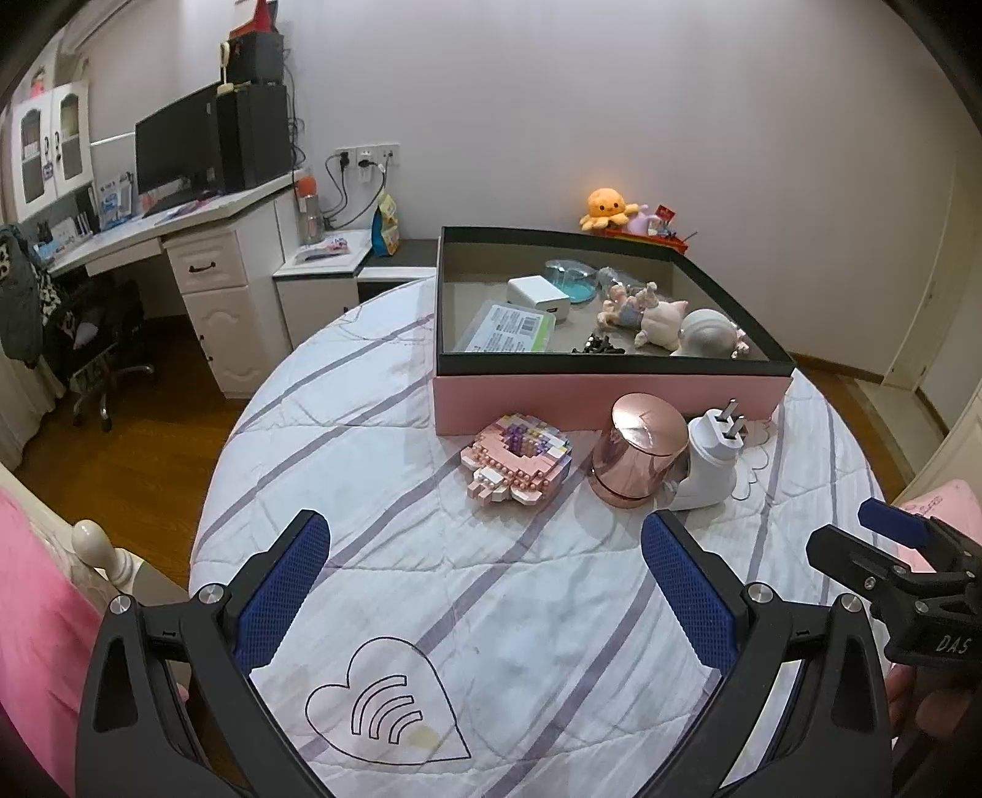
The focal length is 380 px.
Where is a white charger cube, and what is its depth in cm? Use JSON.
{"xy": [539, 295], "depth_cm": 32.2}
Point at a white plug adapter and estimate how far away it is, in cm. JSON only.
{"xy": [712, 458], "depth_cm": 17.9}
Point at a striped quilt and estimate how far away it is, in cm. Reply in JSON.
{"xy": [491, 614], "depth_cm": 15.3}
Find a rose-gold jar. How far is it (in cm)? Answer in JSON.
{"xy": [639, 452], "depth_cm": 17.4}
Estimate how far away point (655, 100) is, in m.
0.933
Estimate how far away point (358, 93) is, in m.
0.957
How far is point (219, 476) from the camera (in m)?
0.196
